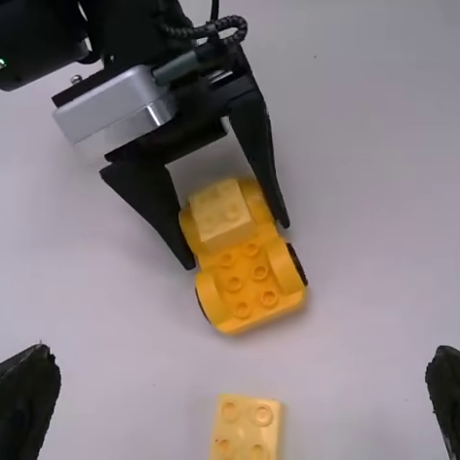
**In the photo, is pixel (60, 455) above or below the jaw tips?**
below

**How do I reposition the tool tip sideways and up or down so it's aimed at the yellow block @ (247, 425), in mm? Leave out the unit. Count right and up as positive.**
(4, -94)

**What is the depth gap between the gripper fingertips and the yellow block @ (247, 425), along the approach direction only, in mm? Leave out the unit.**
53

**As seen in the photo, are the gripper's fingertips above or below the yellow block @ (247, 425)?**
above

